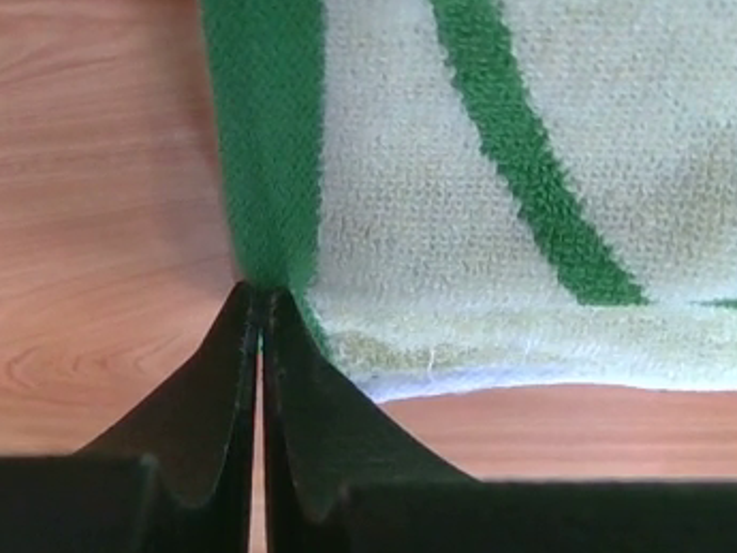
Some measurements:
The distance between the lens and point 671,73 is 4.3 in.
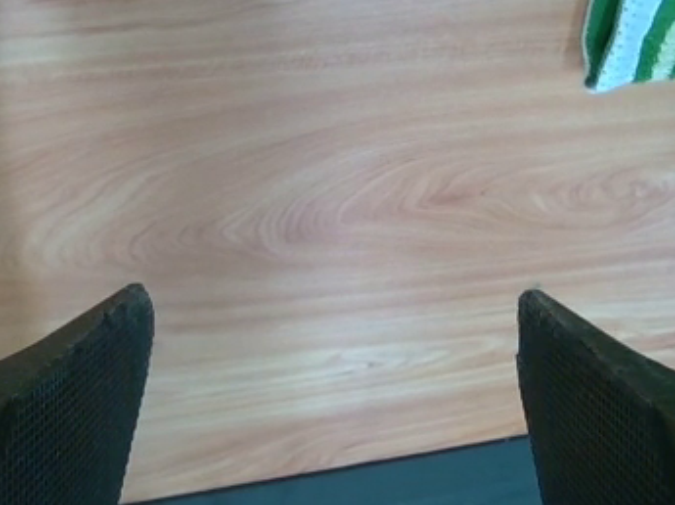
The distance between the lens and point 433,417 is 14.6 in.
